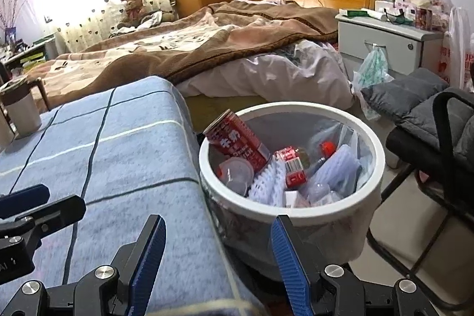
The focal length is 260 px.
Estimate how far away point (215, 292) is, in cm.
19.1
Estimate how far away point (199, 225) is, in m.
0.25
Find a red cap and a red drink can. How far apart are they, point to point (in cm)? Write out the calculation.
Red cap: pixel (328, 148), depth ≈ 37.0 cm
Red drink can: pixel (237, 141), depth ≈ 32.1 cm
Difference across the image ≈ 14.4 cm
Depth difference = 37.0 - 32.1 = 4.9 cm
Distance = √(difference across the image² + depth difference²) = √(14.4² + 4.9²) = 15.2 cm
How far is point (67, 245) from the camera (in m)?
0.24
